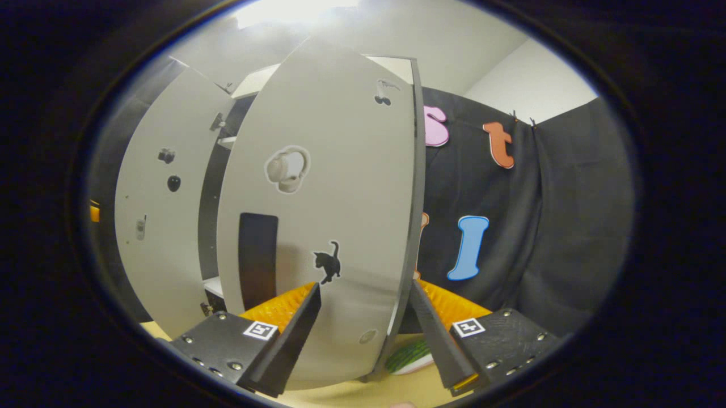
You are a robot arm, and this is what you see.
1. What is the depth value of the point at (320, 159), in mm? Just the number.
187
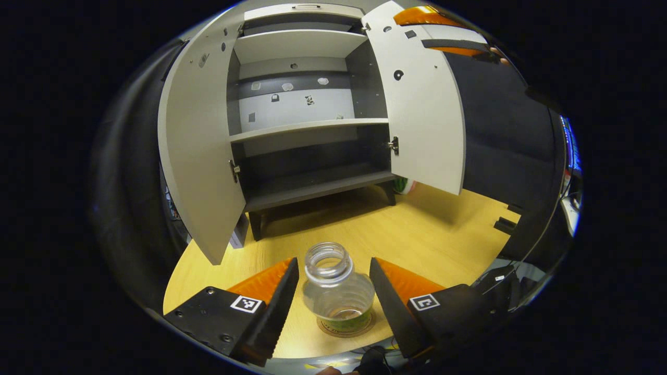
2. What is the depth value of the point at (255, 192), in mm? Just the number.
480
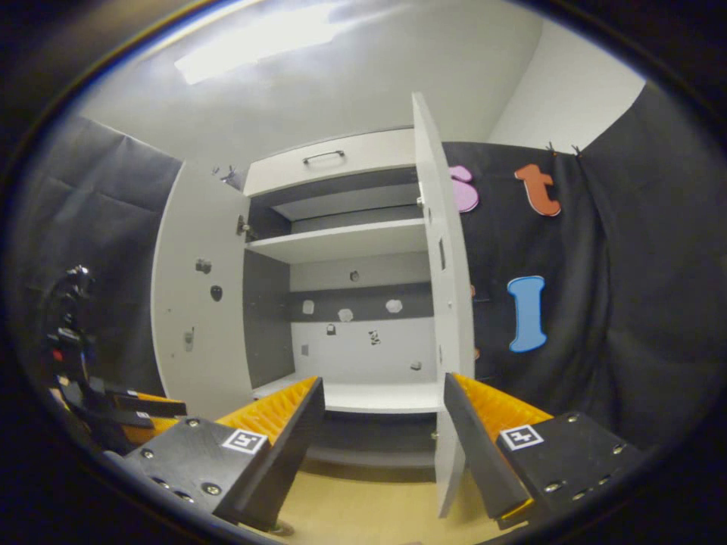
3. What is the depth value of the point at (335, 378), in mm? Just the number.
754
